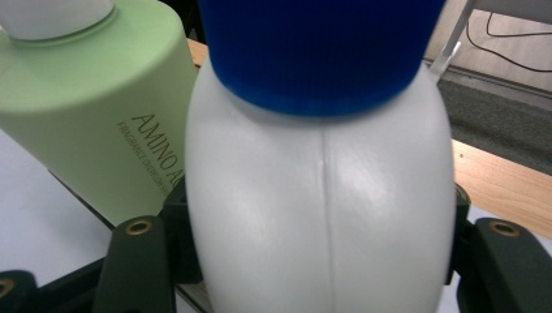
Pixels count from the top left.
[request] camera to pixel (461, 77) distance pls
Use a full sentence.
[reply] Looking through the camera, pixel (461, 77) is about 133.3 centimeters away.
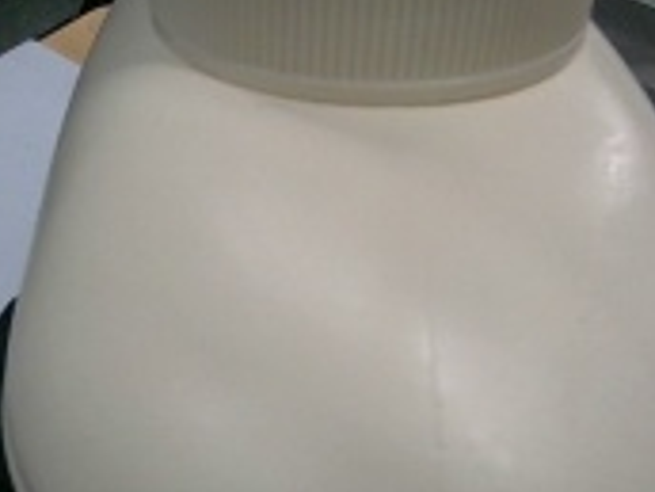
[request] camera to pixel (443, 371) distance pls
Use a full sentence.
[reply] Looking through the camera, pixel (443, 371) is about 6.1 centimeters away.
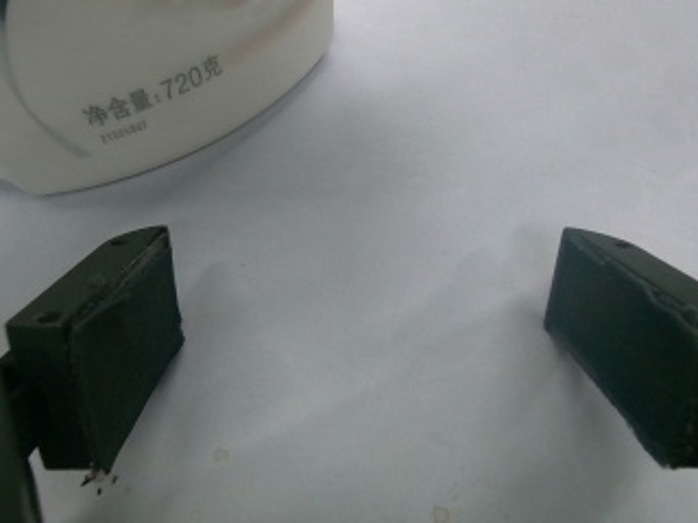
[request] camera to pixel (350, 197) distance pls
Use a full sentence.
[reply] Looking through the camera, pixel (350, 197) is about 11.6 centimeters away.
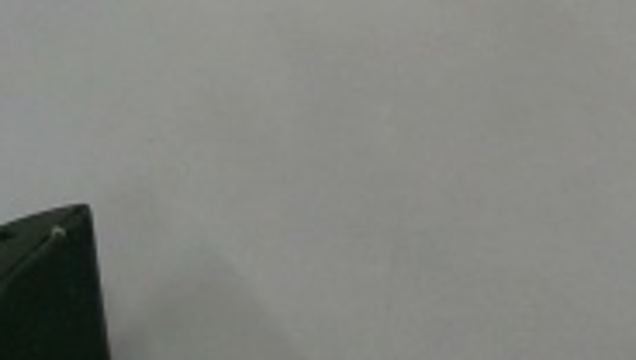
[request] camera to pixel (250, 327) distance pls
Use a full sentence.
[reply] Looking through the camera, pixel (250, 327) is about 10.2 centimeters away.
